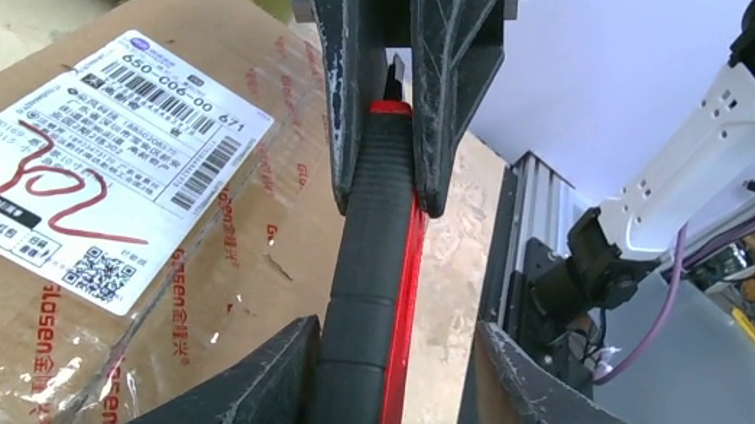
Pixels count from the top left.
<question>On which side, left or right, of the fingers is the label at pixel (88, 181)? Use a full sentence.</question>
<answer>Aligning the TCP with the label at pixel (88, 181) requires a shift to the left.</answer>
<question>Suppose you drive the end effector forward by 1 inch. Would you still come up short of the label at pixel (88, 181)? Return a boolean.</question>
<answer>true</answer>
